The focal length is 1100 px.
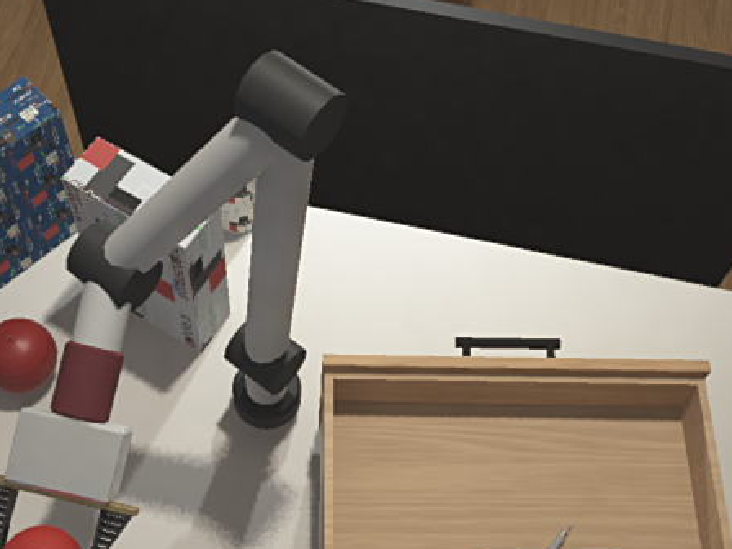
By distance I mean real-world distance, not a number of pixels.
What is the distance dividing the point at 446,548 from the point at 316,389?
25.9 cm

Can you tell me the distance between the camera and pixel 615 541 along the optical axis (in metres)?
1.025

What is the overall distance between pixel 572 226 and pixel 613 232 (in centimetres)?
5.9

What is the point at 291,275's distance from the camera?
37.21 inches

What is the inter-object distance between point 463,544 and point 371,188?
763mm

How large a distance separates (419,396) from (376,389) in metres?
0.044

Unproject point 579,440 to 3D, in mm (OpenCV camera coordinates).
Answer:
(205, 160, 1072)

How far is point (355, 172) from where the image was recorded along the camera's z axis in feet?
5.391

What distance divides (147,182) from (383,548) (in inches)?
16.03

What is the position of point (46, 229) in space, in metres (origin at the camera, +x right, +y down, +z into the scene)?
(-0.357, -0.051, 1.221)

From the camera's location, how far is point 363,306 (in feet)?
4.101

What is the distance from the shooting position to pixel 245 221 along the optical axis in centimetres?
126.3

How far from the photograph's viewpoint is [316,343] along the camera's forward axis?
1223mm

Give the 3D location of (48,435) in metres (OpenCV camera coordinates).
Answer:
(-0.262, 0.132, 0.894)

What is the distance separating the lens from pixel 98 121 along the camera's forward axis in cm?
165.9

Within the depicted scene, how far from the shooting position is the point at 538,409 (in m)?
1.085

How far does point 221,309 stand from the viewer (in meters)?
1.195
